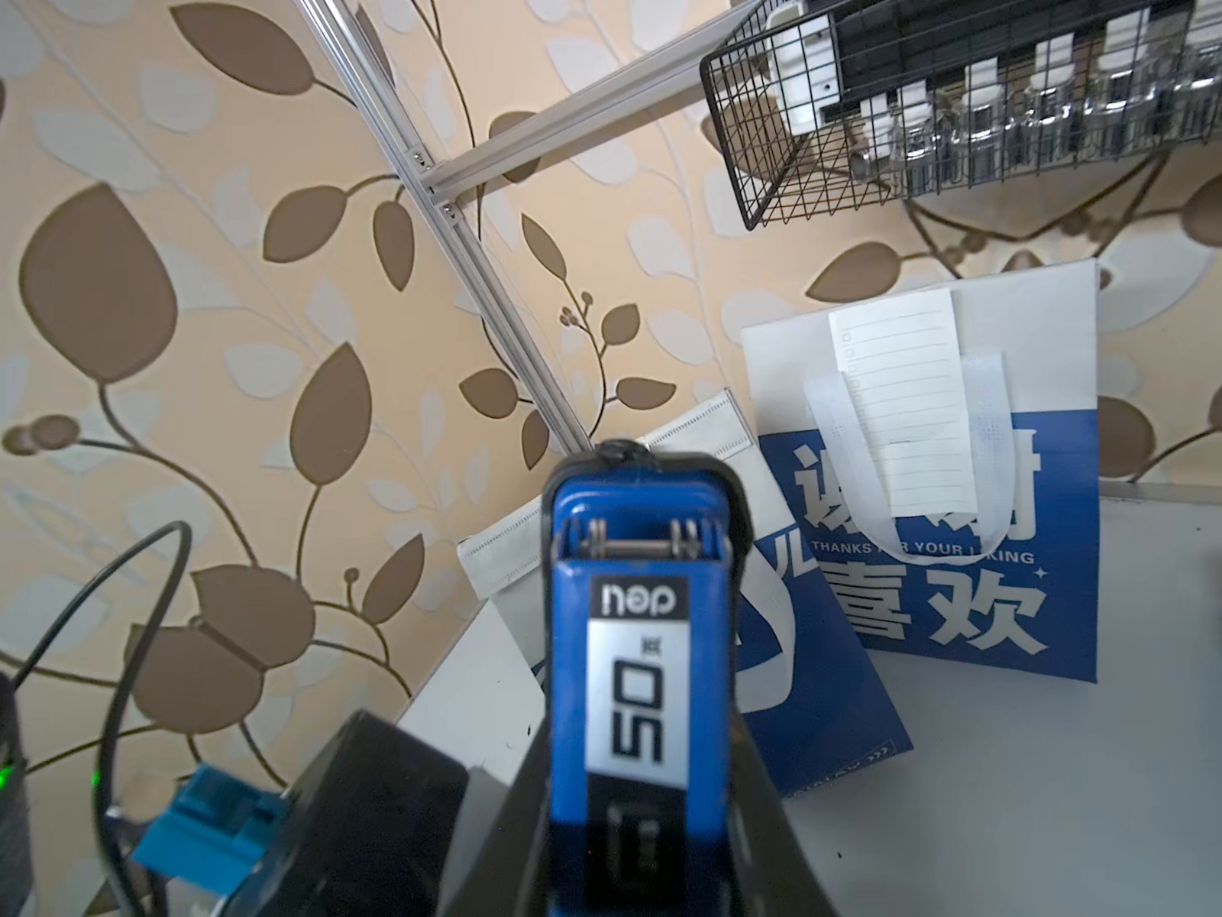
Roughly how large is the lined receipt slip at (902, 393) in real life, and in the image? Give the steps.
Actual size ~ 13.7 cm
Opposite edges: (888, 298), (921, 514)
Apparent size = sqrt((921 - 888)**2 + (514 - 298)**2) = 219 px
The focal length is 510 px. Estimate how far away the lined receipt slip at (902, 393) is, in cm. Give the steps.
Distance from the camera = focal length * actual size / apparent size = 510 * 13.7 / 219 = 31.9 cm
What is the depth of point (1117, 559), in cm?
40.3
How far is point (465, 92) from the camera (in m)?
0.558
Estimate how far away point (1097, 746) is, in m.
0.329
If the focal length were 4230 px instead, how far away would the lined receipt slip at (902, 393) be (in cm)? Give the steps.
Distance from the camera = focal length * actual size / apparent size = 4230 * 13.7 / 219 = 264.6 cm
